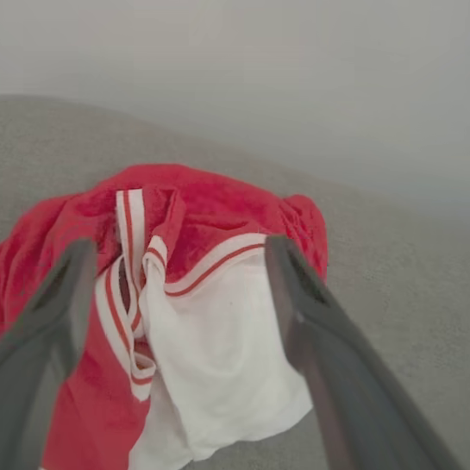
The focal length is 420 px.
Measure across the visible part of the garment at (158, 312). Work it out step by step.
Actual size ≈ 15.9 cm
Edges: (104, 181), (215, 448)
Size in the image = √((215 − 104)² + (448 − 181)²) = 289 px
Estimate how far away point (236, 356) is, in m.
0.213
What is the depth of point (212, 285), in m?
0.231
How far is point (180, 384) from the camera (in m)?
0.206
